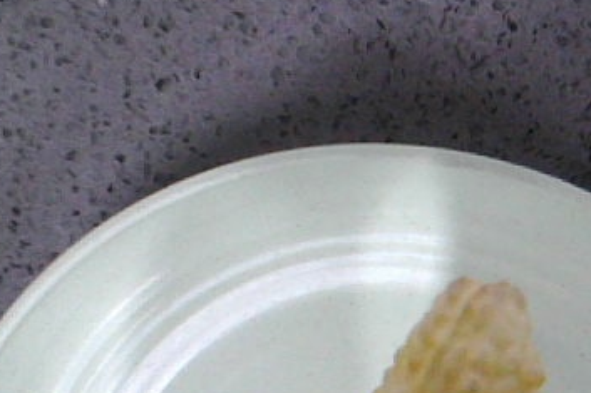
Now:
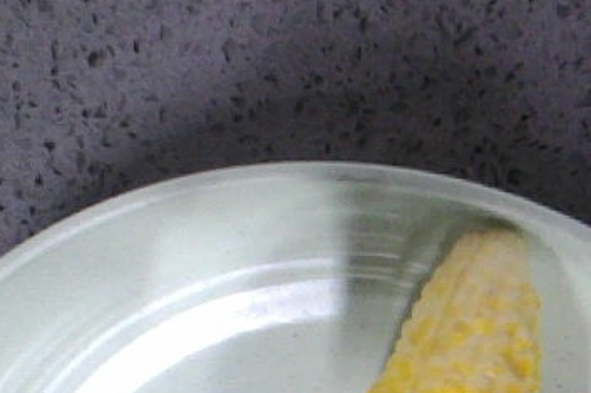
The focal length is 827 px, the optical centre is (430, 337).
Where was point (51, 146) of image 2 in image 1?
[121, 159]
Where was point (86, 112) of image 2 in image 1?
[153, 130]
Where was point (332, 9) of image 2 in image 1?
[366, 41]
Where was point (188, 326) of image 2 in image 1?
[239, 311]
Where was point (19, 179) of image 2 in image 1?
[93, 188]
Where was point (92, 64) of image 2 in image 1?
[160, 88]
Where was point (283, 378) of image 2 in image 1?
[321, 358]
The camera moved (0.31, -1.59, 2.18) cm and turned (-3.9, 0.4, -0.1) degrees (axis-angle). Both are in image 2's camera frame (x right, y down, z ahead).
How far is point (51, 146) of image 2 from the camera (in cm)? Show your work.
In image 1: (121, 159)
Lens distortion: small
With the camera's turn undone = (121, 159) rotated by (3.9, -0.4, 0.1) degrees = (109, 98)
Shift in x = 109 − 51 = 58 px
Pixels from centre = 109 − 430 = -321 px
Depth = (focal length × move right − pixels from centre × move ahead) / shift = (827 × 0.31 − (-321) × 2.18) / 58 = (256.37 − (-699.78)) / 58 = 956.15 / 58 = 16.5 cm
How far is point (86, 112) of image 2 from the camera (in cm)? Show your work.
In image 1: (153, 130)
Lens distortion: small
With the camera's turn undone = (153, 130) rotated by (3.9, -0.4, 0.1) degrees = (141, 68)
Shift in x = 141 − 86 = 55 px
Pixels from centre = 141 − 430 = -289 px
Depth = (focal length × move right − pixels from centre × move ahead) / shift = (827 × 0.31 − (-289) × 2.18) / 55 = (256.37 − (-630.02)) / 55 = 886.39 / 55 = 16.1 cm
